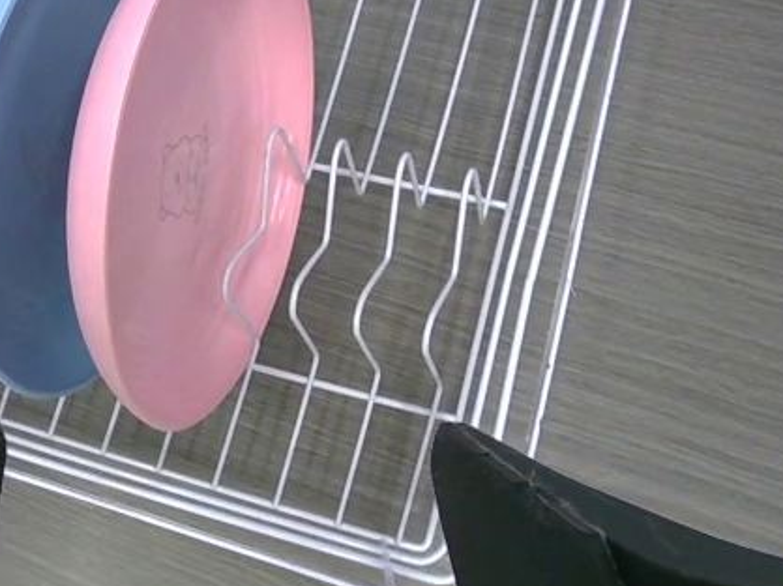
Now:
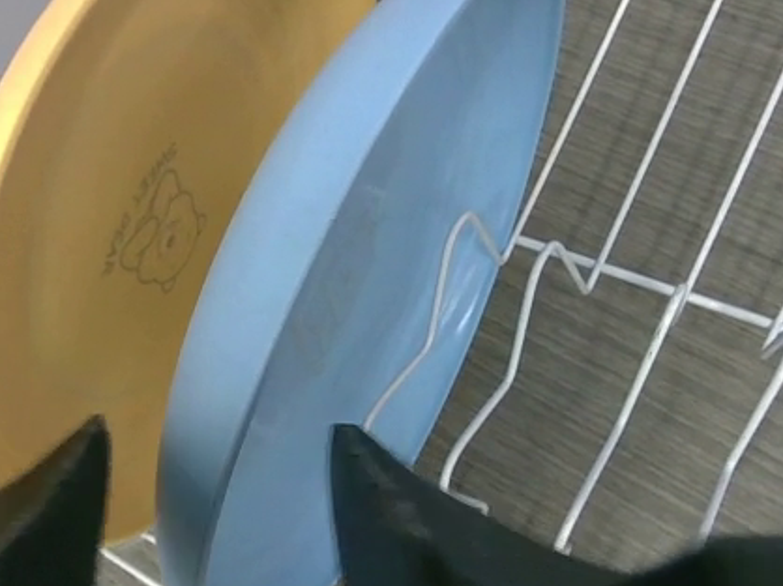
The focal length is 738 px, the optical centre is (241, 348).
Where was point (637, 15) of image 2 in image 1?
[369, 15]
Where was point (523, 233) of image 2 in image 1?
[318, 160]
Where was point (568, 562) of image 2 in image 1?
on the gripper
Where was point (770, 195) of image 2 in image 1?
[467, 119]
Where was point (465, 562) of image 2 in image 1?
on the gripper
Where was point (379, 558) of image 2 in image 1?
on the gripper
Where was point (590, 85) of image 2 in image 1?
[345, 61]
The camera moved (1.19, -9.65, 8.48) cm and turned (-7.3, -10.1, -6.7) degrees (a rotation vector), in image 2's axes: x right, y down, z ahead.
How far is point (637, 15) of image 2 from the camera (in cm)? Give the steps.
In image 1: (369, 15)
Lens distortion: small
Corrected for the turn = (369, 15) rotated by (7.3, 10.1, 6.7) degrees = (573, -100)
Parallax in y = -100 - 15 = -115 px
Pixels from centre = -100 - 348 = -448 px
Depth = (focal length * move down - pixels from centre * move ahead) / parallax = (738 * (-9.65) - (-448) * 8.48) / (-115) = (-7121.7 - (-3799.04)) / (-115) = -3322.66 / (-115) = 28.9 cm
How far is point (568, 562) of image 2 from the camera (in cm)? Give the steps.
In image 1: it moves with the camera, so can't triangulate
Depth by eye ≈ 7.7 cm
